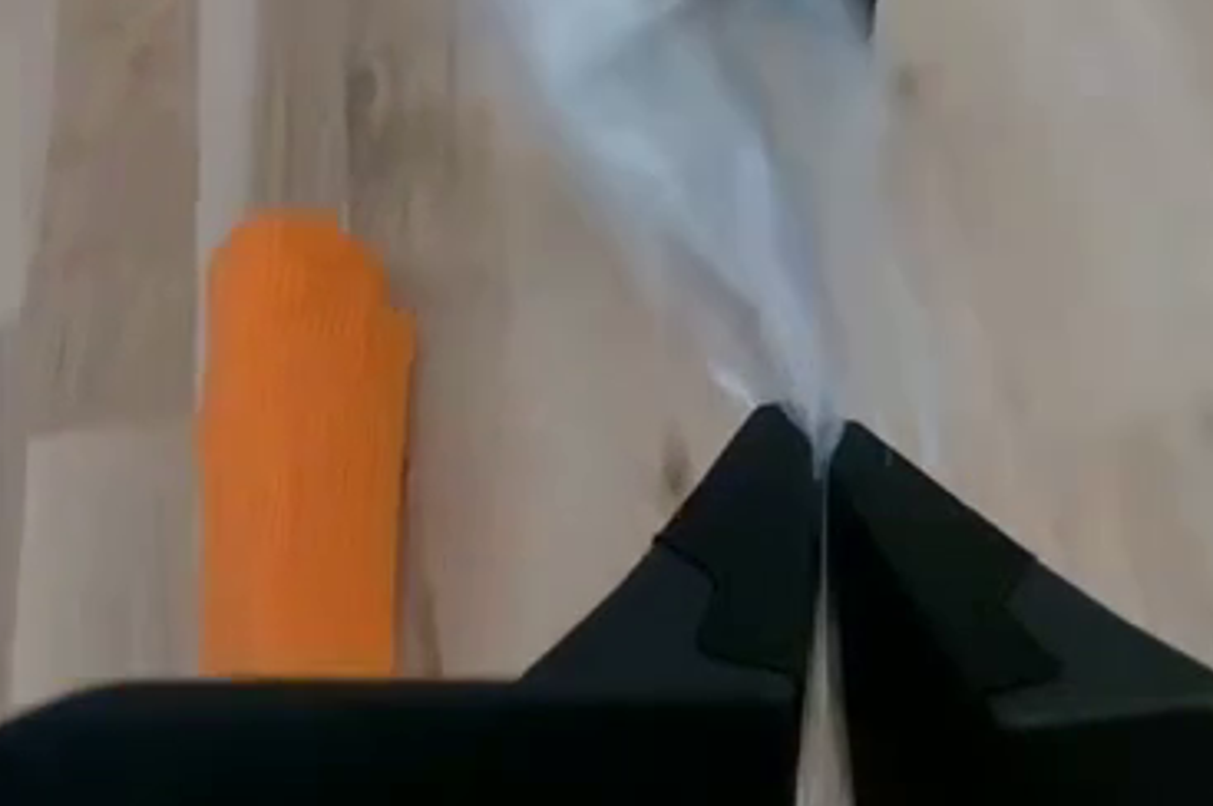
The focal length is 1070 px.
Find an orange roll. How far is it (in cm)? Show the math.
Location: (305, 384)
Edge pixels: (198, 440), (406, 452)
Span in pixels = sqrt((406 - 198)^2 + (452 - 440)^2) = 208 px
Real span ≈ 4.9 cm
Depth = focal length * real span / span in pixels = 1070 * 4.9 / 208 = 25.2 cm
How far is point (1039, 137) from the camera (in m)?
0.329
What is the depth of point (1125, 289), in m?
0.312
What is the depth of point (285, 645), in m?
0.225
